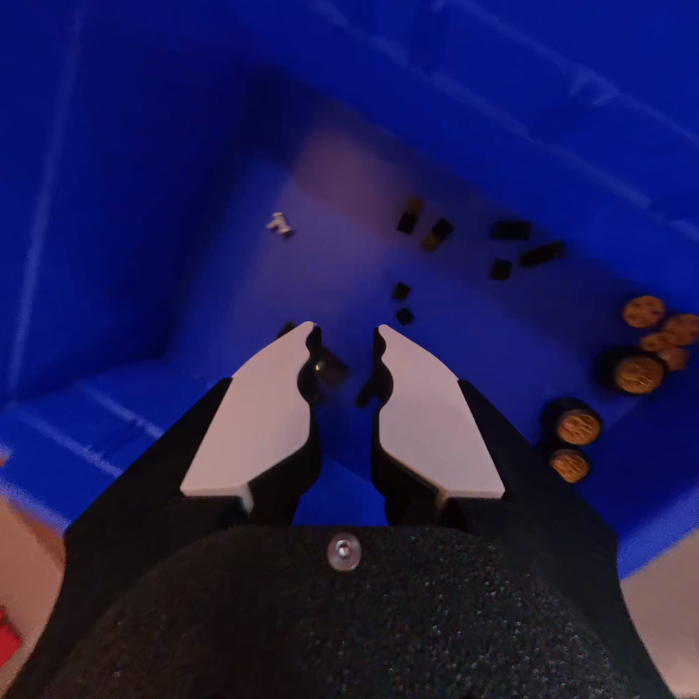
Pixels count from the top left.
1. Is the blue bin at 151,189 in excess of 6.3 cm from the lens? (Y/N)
Y
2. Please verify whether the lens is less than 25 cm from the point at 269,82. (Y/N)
Y
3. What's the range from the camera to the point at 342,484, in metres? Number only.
0.189
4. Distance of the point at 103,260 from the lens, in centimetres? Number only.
13.5
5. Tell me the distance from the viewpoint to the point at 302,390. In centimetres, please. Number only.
9.6
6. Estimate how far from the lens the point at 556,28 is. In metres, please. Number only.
0.066
